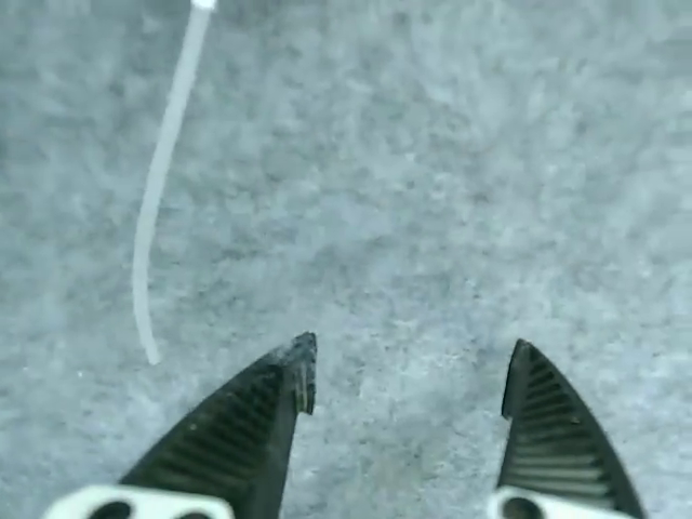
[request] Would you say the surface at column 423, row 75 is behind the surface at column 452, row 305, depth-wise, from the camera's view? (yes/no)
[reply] no
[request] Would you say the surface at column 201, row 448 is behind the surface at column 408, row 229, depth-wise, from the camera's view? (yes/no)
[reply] no
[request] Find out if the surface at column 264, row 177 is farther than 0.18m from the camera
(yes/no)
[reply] no
